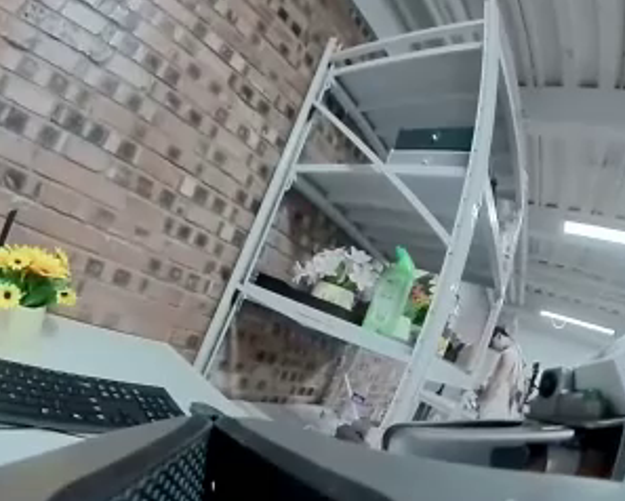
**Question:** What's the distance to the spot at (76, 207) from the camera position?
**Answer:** 0.593 metres.

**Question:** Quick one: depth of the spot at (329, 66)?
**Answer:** 1.138 metres.

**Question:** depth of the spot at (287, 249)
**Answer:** 1.190 metres.

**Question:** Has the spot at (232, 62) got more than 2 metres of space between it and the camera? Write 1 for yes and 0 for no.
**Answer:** 0

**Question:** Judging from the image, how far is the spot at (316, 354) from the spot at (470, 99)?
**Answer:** 1.206 metres.

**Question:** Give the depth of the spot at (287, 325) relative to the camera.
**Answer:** 1.279 metres.

